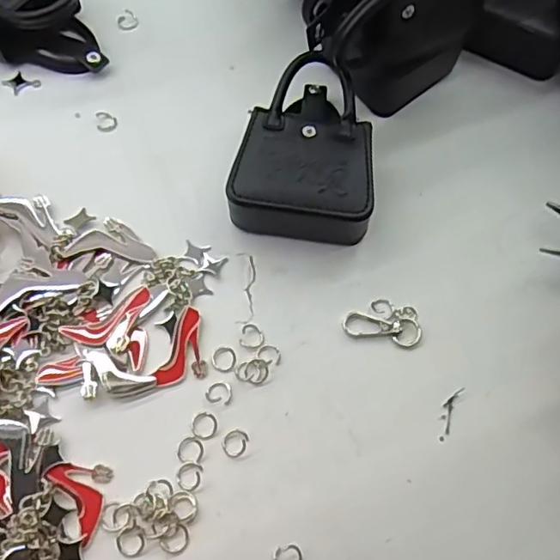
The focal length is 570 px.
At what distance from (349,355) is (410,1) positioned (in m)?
0.19

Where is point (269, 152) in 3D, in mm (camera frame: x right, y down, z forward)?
(-6, -67, 301)

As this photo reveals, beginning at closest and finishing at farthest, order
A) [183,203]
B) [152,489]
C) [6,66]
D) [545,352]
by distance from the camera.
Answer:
[152,489] → [545,352] → [183,203] → [6,66]

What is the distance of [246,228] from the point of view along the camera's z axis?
32.1 centimetres

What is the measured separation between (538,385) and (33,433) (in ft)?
0.81

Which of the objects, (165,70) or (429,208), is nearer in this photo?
(429,208)

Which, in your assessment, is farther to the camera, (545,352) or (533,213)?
(533,213)

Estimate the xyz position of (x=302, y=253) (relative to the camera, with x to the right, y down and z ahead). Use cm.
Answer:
(1.3, -1.5, 31.7)

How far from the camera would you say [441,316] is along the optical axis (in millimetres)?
300

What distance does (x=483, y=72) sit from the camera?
0.38 metres

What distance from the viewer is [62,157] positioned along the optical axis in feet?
1.11

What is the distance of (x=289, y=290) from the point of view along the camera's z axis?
30.8cm

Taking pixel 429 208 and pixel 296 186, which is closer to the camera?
pixel 296 186

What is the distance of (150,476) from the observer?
0.862ft

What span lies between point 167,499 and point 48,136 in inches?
8.78

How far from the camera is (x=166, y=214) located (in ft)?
1.07

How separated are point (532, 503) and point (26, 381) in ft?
0.81

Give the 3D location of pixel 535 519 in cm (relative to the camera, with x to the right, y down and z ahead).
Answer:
(11.7, 11.0, 26.2)

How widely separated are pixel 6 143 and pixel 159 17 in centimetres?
14.0

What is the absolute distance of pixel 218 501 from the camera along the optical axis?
10.21 inches

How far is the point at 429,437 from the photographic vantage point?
276 mm

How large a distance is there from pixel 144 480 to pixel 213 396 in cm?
4.9

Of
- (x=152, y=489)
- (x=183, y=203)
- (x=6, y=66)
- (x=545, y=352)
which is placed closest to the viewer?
(x=152, y=489)
